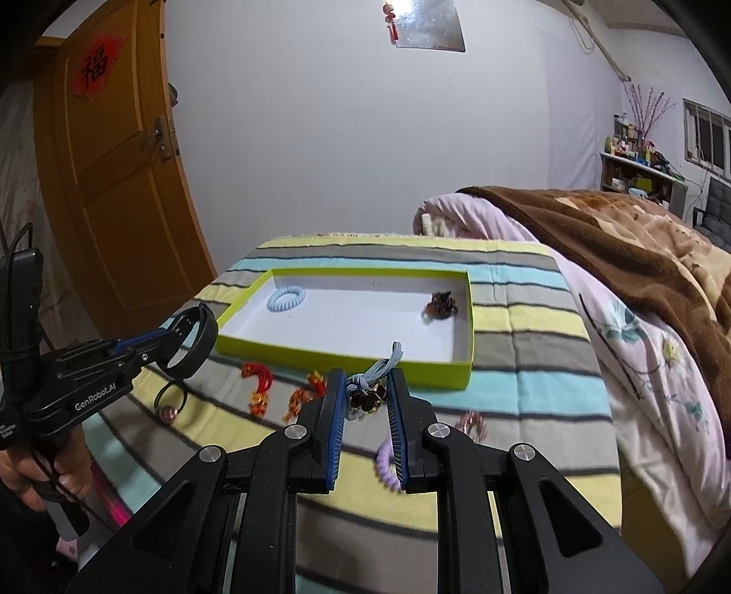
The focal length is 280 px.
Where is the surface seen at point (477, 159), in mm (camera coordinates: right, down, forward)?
(628, -813, 1301)

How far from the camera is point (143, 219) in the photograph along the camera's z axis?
2.866 feet

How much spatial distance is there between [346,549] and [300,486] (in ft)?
0.41

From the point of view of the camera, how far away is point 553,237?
51.9cm

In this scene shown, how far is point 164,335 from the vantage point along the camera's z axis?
0.18 m

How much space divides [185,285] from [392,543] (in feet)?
4.17

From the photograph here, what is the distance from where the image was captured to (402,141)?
1211 millimetres

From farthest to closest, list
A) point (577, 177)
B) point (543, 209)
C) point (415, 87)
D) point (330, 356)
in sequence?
point (577, 177) > point (415, 87) > point (543, 209) > point (330, 356)

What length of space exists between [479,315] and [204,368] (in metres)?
0.32

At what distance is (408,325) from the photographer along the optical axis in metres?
0.30

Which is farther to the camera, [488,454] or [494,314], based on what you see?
[494,314]

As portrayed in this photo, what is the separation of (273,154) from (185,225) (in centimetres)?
54.7

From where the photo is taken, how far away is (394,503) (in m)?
0.15

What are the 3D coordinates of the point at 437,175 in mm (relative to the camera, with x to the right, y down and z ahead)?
(396, -696, 1333)

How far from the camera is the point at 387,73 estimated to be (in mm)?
995

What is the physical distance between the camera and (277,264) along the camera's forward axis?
489 mm

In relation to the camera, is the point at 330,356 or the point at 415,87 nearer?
the point at 330,356

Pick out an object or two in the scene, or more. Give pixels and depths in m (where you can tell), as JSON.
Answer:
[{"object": "wooden door", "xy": [123, 183]}, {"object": "pink bead", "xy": [168, 416], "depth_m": 0.221}, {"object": "pink quilt", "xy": [639, 347]}]
